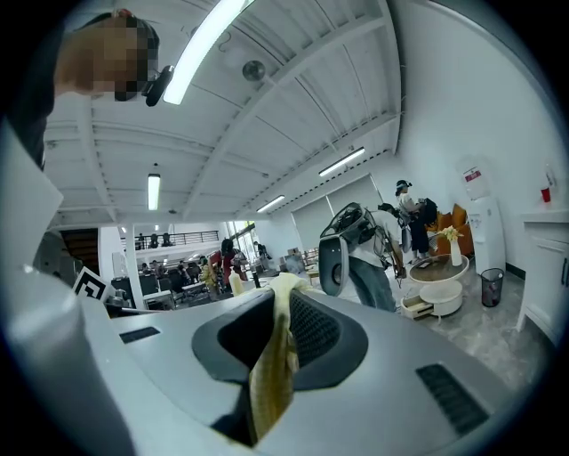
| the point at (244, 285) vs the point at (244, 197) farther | point at (244, 197) |
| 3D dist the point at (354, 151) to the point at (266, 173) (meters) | 2.07 |
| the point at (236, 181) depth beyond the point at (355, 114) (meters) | 1.17 |
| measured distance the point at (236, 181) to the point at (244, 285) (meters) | 2.42 |
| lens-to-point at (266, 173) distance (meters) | 3.09 |
